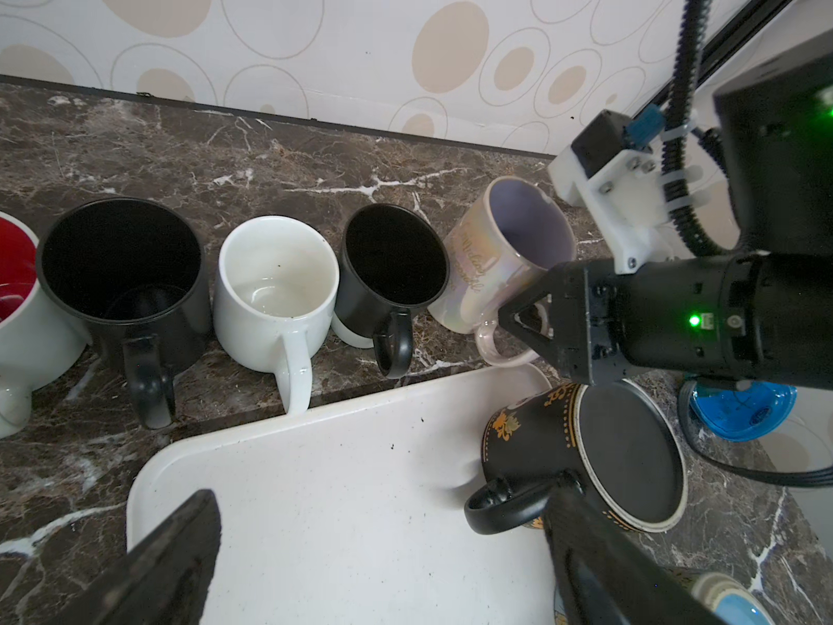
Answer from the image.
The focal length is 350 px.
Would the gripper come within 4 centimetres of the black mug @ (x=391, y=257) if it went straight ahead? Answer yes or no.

Yes.

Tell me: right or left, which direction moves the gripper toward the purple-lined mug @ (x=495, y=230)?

Right.

